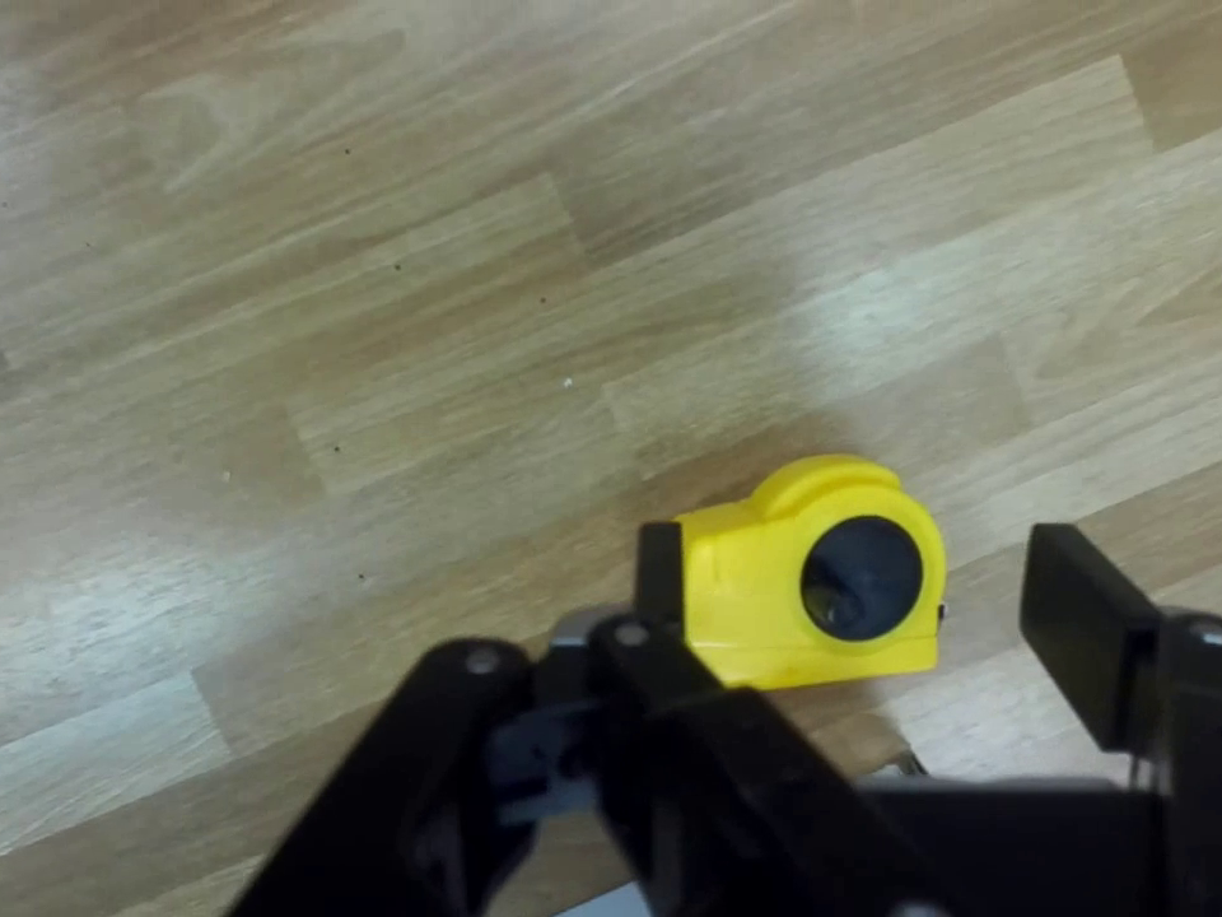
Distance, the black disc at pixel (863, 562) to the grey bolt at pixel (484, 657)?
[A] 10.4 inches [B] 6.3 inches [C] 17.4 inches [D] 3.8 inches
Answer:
D
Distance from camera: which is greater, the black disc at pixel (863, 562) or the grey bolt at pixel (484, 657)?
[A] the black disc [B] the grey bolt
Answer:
A
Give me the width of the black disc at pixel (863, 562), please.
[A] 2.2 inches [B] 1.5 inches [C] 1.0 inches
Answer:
C
